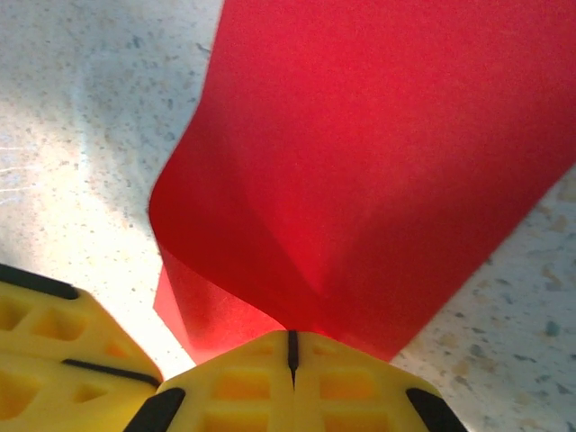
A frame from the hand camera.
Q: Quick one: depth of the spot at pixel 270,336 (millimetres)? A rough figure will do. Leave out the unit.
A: 87
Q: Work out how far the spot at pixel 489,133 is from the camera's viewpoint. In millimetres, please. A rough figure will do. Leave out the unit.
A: 67
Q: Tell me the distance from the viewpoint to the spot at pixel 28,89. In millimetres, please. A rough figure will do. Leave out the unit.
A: 217
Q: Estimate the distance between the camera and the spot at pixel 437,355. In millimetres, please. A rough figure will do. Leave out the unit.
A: 84
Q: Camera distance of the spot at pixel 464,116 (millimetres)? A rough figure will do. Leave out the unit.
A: 69
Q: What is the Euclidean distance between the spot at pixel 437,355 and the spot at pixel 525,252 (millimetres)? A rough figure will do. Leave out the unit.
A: 33
